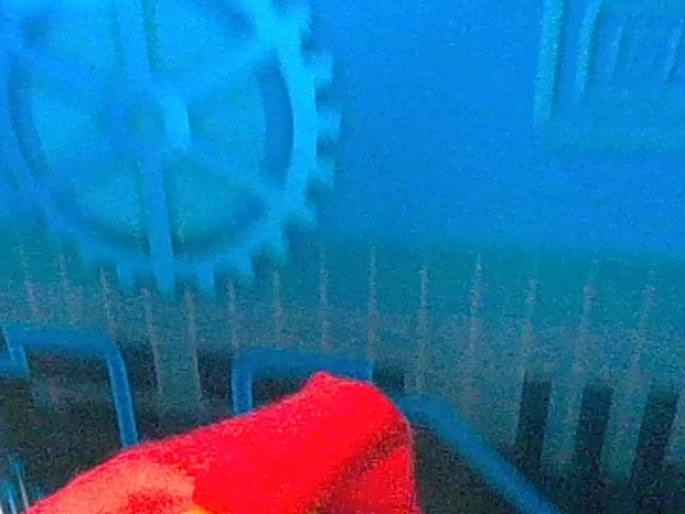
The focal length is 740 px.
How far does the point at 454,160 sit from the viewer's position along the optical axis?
0.51 m

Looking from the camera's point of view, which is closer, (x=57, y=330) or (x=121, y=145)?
(x=121, y=145)

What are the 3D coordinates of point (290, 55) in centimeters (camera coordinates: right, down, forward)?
(-3.6, -13.5, 49.3)

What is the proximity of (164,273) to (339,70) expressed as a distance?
0.22 m

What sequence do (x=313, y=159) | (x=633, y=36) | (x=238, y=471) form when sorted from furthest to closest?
1. (x=313, y=159)
2. (x=633, y=36)
3. (x=238, y=471)

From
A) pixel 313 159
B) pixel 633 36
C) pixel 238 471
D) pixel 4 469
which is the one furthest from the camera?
pixel 4 469

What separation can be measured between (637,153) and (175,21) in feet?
1.02

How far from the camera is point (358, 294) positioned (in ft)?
1.86

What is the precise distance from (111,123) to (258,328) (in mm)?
199

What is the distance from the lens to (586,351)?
556 millimetres

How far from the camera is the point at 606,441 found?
0.59 m

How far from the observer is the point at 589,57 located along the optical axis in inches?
18.35

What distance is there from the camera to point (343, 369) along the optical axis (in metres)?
0.60

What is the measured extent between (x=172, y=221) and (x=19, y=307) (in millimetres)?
183

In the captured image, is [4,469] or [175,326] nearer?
[175,326]

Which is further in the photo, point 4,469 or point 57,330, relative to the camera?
point 4,469

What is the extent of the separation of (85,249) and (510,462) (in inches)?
15.22

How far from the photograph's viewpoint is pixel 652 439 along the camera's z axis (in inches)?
22.83

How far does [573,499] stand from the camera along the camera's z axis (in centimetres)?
61.7

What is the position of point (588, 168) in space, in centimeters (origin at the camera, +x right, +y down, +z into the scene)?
(15.5, -5.7, 49.6)

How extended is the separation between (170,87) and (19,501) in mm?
494

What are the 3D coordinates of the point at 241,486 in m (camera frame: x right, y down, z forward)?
(-0.012, 0.026, 0.084)

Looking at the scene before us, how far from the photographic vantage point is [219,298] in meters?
0.59
